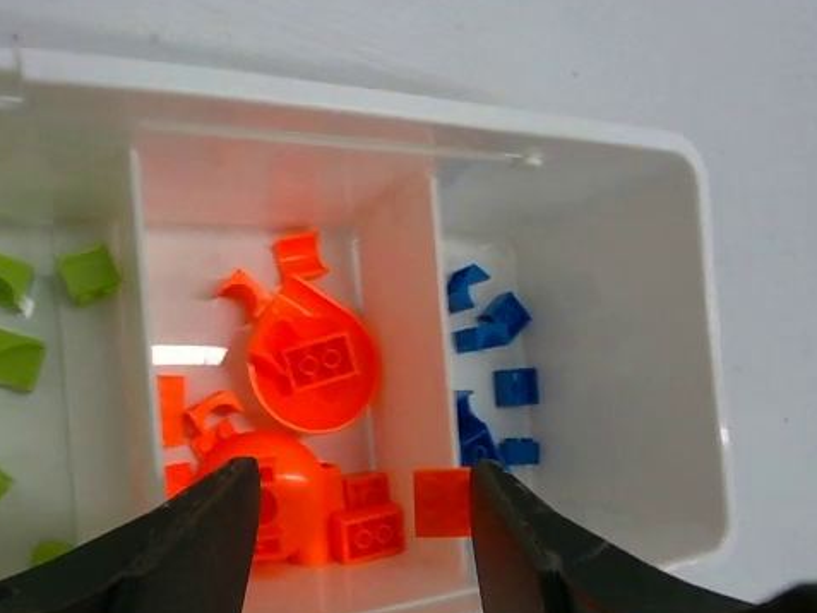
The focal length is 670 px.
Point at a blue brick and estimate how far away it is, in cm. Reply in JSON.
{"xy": [516, 386], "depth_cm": 28.2}
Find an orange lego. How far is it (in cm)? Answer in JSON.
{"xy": [442, 502], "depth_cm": 15.3}
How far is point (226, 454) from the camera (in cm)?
22.4
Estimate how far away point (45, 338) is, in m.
0.216
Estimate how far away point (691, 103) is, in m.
0.352
